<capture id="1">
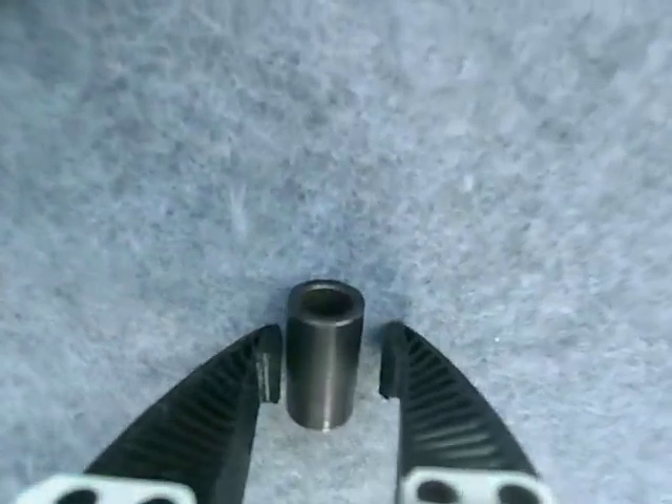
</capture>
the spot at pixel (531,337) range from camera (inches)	4.7
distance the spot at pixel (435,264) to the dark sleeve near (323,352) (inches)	1.3
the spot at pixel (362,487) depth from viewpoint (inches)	6.1
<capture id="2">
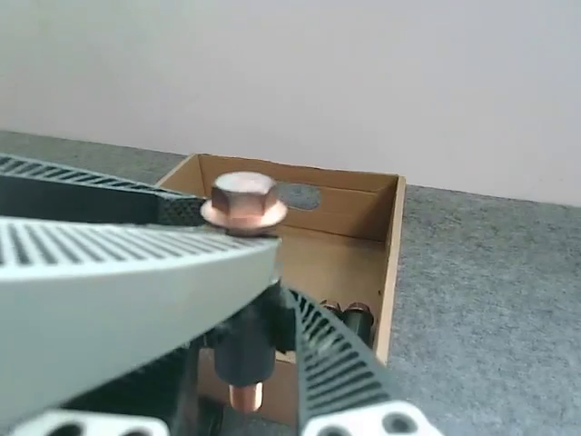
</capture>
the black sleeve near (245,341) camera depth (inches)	4.5
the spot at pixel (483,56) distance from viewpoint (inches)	14.5
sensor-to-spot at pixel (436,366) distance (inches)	10.4
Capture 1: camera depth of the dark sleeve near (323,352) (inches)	4.2
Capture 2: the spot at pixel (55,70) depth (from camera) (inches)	20.7
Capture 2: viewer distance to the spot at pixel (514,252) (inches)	14.5
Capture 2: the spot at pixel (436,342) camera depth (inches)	11.0
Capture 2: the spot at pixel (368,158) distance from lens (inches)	18.1
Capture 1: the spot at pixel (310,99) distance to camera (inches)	3.7
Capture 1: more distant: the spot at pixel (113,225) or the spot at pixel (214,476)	spot at pixel (113,225)
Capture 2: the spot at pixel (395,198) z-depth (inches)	13.2
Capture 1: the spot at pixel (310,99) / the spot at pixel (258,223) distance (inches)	1.2
